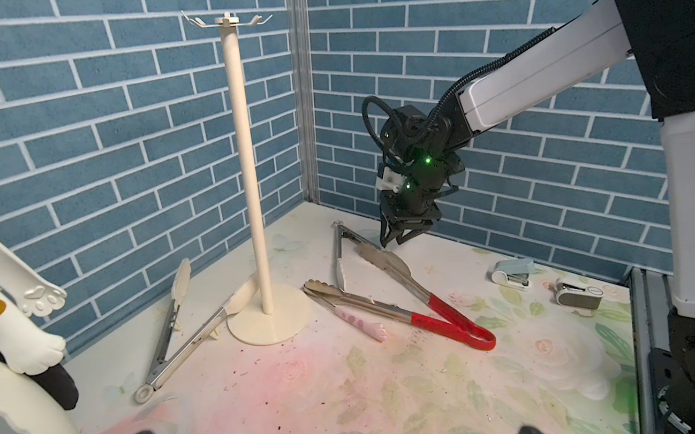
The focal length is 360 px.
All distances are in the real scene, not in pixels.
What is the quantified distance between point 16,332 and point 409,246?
0.65m

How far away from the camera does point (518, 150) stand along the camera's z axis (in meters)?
0.72

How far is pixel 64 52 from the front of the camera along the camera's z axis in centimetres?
47.2

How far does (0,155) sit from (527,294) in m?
0.80

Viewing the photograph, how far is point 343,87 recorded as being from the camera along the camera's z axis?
0.86 m

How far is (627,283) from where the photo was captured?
0.69 metres

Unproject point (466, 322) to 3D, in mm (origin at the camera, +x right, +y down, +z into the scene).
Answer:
(182, 154, 555)

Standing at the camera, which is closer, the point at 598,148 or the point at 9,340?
the point at 9,340

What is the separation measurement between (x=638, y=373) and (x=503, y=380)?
0.19 metres

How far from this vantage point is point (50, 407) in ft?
0.75

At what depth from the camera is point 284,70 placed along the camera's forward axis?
84.3 centimetres

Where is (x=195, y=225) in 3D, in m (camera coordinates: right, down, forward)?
(-0.312, 0.017, 0.720)

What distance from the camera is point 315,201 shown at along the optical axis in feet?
3.41

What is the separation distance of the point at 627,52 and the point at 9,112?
0.69m

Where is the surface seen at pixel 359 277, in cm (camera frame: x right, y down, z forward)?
(1.9, 10.9, 67.7)

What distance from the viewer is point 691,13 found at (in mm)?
300

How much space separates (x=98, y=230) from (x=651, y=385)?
2.687 ft

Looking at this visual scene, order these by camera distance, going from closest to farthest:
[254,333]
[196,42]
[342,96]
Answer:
[254,333] < [196,42] < [342,96]

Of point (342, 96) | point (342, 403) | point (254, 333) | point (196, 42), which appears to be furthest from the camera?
point (342, 96)

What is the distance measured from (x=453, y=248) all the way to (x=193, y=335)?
51.4 cm

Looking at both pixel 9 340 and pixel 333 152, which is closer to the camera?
pixel 9 340

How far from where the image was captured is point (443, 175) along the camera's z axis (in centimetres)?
57.0
